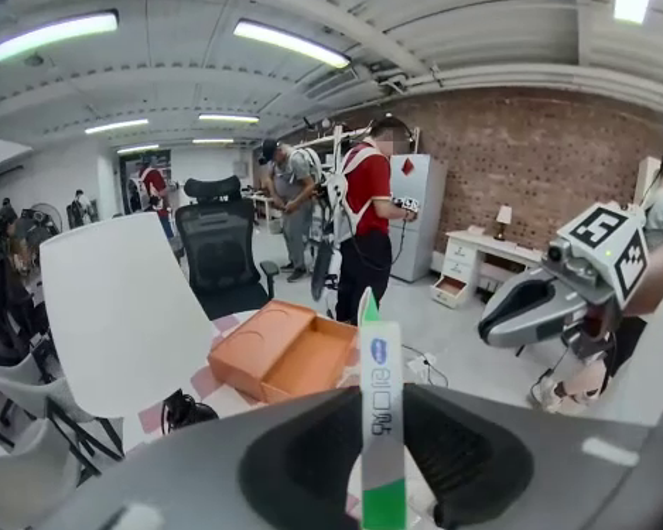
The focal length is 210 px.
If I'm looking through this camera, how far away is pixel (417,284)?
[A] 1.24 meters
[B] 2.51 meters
B
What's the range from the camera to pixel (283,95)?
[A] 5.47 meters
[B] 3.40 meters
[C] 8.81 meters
B
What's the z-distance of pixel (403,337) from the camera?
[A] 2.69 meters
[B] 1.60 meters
B
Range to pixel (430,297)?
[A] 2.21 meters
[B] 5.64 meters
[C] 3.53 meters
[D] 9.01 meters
A
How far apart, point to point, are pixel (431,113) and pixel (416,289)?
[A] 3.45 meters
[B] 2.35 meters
B
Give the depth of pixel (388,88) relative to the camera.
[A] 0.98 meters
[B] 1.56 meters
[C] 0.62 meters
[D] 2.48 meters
D
